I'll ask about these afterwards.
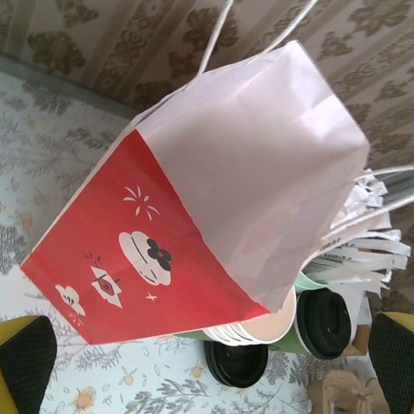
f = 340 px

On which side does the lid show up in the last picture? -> right
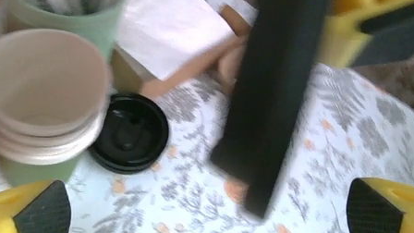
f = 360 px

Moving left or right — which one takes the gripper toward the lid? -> left
